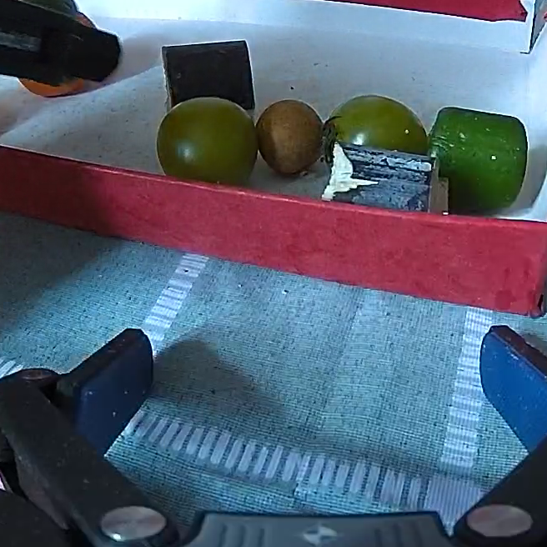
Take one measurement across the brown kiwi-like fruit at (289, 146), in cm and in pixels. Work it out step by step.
Physical span ≈ 2.8 cm
Edges: (289, 99), (289, 177)
Span in pixels = 177 - 99 = 78 px
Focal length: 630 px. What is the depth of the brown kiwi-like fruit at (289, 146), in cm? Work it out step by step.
Depth = focal length * physical span / span in pixels = 630 * 2.8 / 78 = 22.6 cm
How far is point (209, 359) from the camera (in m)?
0.16
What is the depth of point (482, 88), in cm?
28.0
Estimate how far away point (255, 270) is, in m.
0.19
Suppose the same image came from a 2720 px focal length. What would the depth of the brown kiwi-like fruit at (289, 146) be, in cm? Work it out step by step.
Depth = focal length * physical span / span in pixels = 2720 * 2.8 / 78 = 97.6 cm
